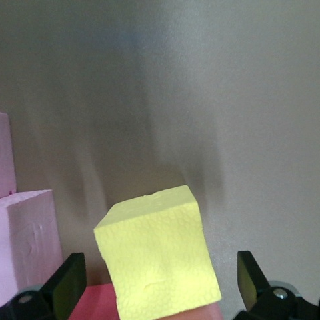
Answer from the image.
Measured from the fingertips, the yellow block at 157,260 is 27 mm away.
